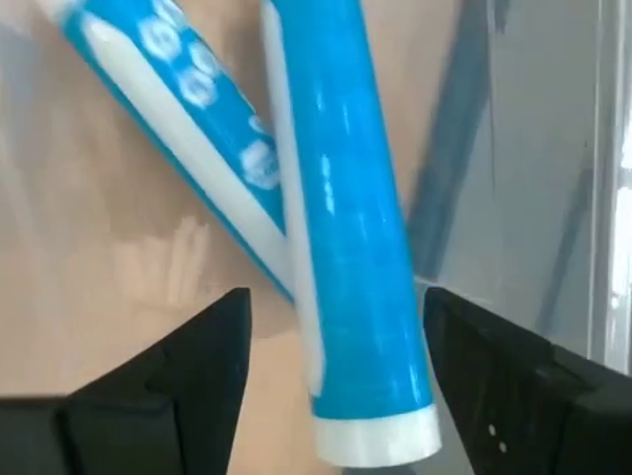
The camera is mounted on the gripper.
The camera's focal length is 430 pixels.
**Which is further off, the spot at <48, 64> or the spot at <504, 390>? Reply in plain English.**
Between the spot at <48, 64> and the spot at <504, 390>, the more distant from the lens is the spot at <48, 64>.

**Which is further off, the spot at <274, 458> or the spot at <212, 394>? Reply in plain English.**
Between the spot at <274, 458> and the spot at <212, 394>, the more distant from the lens is the spot at <274, 458>.

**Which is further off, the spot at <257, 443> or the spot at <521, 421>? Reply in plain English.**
Between the spot at <257, 443> and the spot at <521, 421>, the more distant from the lens is the spot at <257, 443>.

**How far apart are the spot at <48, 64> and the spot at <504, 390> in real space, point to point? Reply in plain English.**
The straight-line distance between the spot at <48, 64> and the spot at <504, 390> is 239 mm.

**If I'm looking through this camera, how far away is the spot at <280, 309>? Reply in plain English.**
The spot at <280, 309> lies at roughly 273 mm from the camera.

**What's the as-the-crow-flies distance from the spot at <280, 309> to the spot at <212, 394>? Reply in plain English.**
The Euclidean distance from the spot at <280, 309> to the spot at <212, 394> measures 192 mm.

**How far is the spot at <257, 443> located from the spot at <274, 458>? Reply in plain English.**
The distance from the spot at <257, 443> to the spot at <274, 458> is 18 mm.

